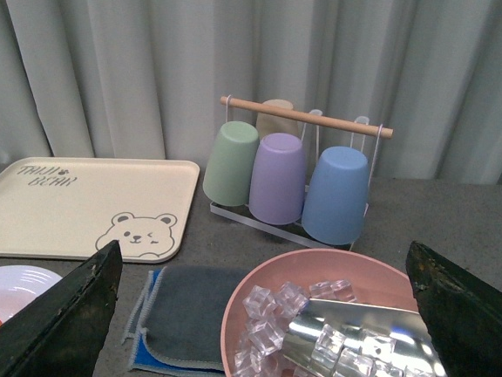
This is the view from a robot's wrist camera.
the cup rack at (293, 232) distance along gripper axis (mm): 337
the cup rack left or right of hand: right
sideways and up-down gripper shift to the pink bowl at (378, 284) (mm; positive means left and down): (-142, 202)
the plate at (3, 290) fingertip range (mm): 444
fingers to the pink bowl forward along the gripper's pointing direction (mm): 168
